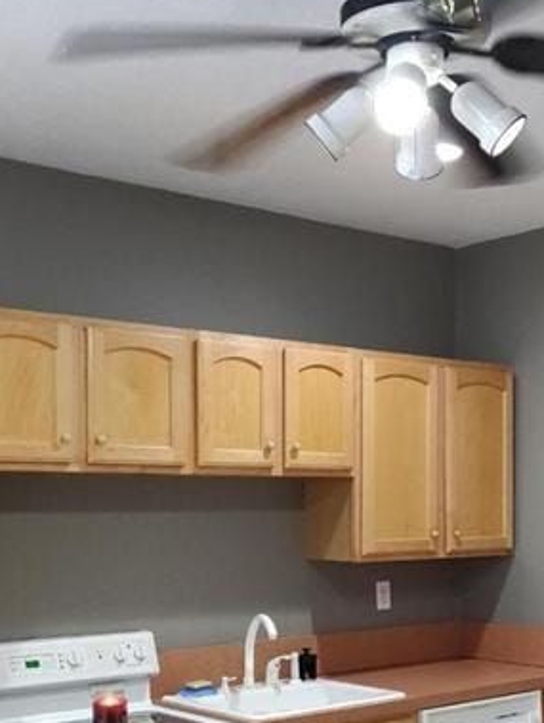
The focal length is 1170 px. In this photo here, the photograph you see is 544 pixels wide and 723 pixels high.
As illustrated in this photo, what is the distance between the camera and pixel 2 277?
3.72 metres

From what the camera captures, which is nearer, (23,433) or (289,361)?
(23,433)

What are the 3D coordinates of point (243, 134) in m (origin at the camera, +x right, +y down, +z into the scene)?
(-0.08, -0.65, 3.51)

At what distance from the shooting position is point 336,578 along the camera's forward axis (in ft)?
14.4

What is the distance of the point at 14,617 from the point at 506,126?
2.21m

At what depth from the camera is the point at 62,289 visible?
384cm

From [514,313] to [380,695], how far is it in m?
1.72

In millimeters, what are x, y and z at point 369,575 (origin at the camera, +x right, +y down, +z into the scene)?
(378, 834, 4505)

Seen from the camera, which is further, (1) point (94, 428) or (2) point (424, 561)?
(2) point (424, 561)

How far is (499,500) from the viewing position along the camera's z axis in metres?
4.55

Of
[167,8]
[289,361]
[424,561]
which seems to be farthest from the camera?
[424,561]

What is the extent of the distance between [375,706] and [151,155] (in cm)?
186

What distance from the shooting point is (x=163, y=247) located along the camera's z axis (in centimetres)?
409

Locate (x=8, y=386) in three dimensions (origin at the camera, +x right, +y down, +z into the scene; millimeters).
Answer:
(-731, 74, 3341)

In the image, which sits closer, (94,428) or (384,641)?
(94,428)

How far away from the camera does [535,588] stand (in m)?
4.49

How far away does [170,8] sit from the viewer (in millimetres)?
2675

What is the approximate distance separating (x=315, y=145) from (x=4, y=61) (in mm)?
964

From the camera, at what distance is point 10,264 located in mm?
3741

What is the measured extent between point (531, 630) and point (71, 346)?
219 cm

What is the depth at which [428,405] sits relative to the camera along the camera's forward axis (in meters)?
4.37

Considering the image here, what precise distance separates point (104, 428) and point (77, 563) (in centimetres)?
51

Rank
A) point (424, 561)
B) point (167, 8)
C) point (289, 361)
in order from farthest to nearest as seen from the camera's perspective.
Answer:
point (424, 561), point (289, 361), point (167, 8)
